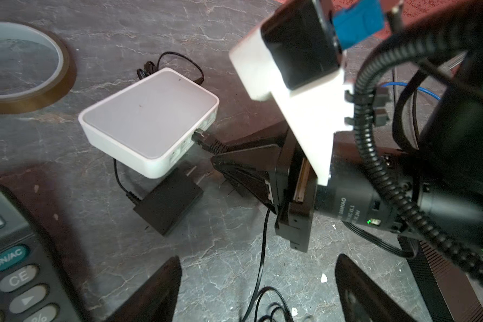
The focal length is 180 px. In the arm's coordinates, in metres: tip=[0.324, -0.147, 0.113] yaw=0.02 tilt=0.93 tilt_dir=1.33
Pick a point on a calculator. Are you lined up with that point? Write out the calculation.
Calculator: at (49, 295)
Where the gripper would land if lowered vertically: (222, 259)
Gap right in the picture ≈ -0.118 m
Gap up in the picture ≈ -0.018 m
Picture right, in the arm's axes = (cos(yaw), sin(yaw)) = (cos(0.02), sin(0.02)) = (1.000, 0.020)
Picture up, in the arm's axes = (-sin(yaw), cos(yaw)) = (-0.020, 1.000)
Move = gap right × picture right + gap up × picture up = -0.118 × (1.000, 0.020) + (-0.018) × (-0.020, 1.000) = (-0.118, -0.020) m
New position = tip + move = (0.324, -0.147) + (-0.118, -0.020) = (0.206, -0.167) m
Distance to move = √((-0.118)² + (-0.020)²) = 0.120 m
Lined up (within 0.02 m)? 0.120 ≥ 0.02, so no
